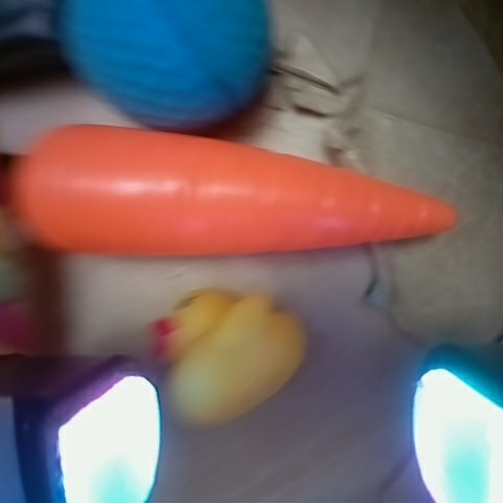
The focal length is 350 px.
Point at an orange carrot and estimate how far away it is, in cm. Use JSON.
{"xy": [100, 189], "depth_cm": 6.8}
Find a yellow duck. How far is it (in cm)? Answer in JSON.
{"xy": [235, 348], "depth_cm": 7.7}
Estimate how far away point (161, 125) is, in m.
0.071
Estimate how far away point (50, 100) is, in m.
0.089
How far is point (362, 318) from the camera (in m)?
0.093
